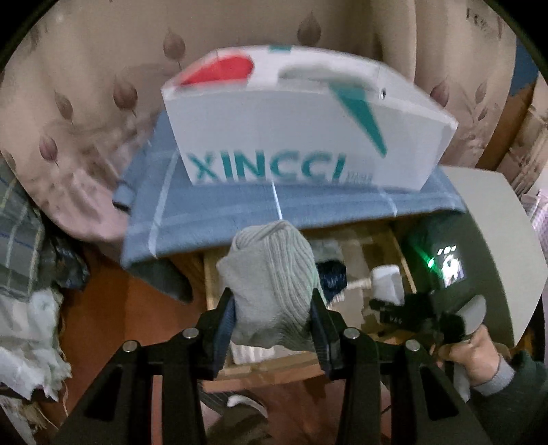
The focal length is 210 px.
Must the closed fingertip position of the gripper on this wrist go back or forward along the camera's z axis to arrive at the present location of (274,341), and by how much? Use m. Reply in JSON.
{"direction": "back", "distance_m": 0.020}

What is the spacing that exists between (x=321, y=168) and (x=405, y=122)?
104 mm

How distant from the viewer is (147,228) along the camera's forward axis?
193 millimetres

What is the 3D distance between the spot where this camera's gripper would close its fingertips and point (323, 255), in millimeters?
266

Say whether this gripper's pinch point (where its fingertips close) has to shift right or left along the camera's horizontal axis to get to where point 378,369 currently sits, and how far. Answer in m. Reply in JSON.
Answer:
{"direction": "right", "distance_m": 0.035}

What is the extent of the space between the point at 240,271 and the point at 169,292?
11.58 inches

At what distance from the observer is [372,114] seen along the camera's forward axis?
0.147m

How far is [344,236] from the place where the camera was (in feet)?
1.460

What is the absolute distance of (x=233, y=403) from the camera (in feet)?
1.304

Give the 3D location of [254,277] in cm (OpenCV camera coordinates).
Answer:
(-0.9, 2.2, 10.9)

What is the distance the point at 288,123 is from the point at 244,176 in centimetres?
8.0

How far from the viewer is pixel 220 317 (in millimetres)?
85

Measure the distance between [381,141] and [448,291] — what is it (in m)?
0.172

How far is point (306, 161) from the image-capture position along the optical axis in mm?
205

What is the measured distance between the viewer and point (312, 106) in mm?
148

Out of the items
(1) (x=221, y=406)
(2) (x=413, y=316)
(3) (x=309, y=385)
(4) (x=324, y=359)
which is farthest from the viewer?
(3) (x=309, y=385)

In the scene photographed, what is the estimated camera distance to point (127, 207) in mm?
433

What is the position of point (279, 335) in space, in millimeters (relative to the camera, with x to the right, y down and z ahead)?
(5, 56, 108)

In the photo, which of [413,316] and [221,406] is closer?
[413,316]

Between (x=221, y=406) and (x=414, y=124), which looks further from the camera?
(x=221, y=406)

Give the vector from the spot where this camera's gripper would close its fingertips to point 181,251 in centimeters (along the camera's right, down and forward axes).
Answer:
(-8.5, -1.9, 5.7)

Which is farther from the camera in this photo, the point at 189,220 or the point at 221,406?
the point at 221,406

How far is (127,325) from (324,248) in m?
0.687

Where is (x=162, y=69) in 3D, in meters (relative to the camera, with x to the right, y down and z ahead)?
(-0.248, -0.379, 0.319)

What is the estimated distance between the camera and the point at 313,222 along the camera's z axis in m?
0.193

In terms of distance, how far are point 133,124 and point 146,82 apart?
4.30 inches

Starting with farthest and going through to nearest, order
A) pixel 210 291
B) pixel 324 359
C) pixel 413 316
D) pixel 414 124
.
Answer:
pixel 210 291
pixel 413 316
pixel 414 124
pixel 324 359
